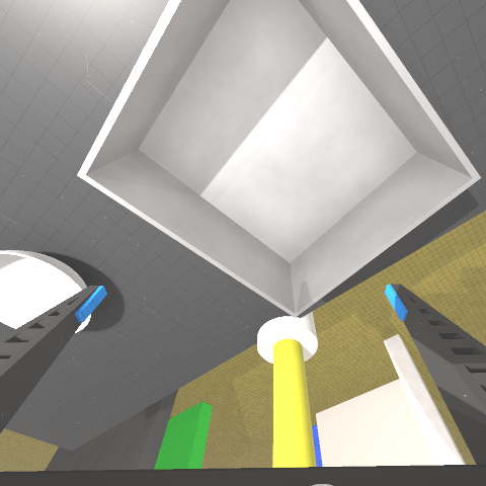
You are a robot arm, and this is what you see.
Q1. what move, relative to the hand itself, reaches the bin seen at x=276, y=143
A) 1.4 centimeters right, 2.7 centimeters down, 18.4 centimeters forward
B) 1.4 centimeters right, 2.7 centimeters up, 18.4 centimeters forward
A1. B

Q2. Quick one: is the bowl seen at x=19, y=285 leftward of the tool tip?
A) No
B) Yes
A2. B

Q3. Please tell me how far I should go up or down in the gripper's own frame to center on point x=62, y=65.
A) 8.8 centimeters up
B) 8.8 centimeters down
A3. A

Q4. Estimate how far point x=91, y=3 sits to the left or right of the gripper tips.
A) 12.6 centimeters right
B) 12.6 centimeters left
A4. B

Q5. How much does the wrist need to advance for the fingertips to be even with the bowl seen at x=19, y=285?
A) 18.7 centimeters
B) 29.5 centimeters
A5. A

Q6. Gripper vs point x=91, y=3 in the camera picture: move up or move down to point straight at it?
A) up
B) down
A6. A

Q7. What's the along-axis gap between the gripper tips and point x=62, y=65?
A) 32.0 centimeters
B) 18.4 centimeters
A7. B

